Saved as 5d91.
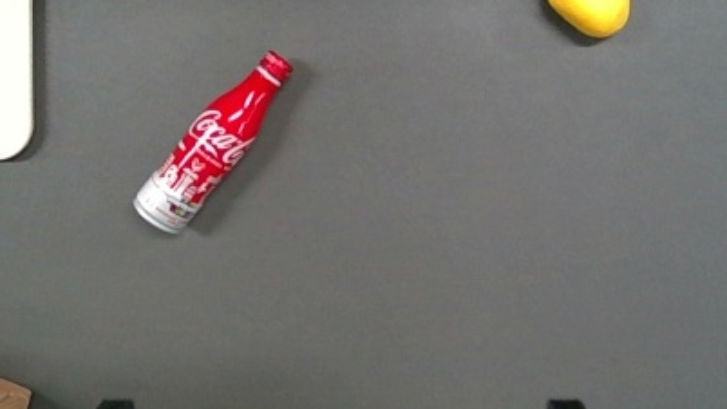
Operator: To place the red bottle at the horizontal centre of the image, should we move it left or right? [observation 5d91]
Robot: Right
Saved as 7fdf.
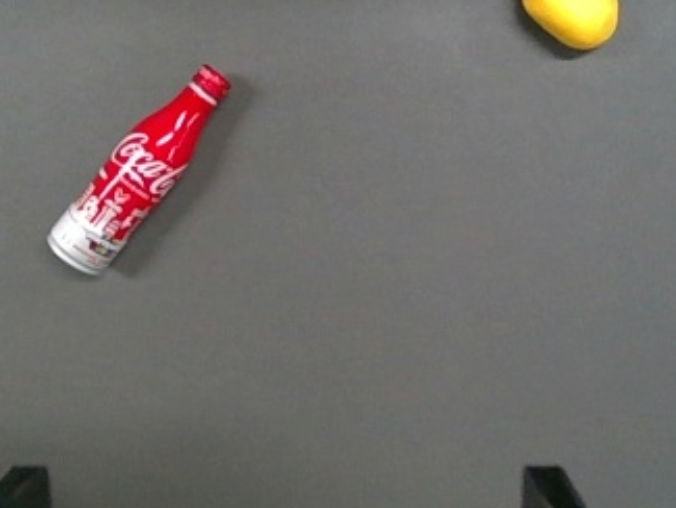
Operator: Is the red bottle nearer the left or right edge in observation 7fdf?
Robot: Left
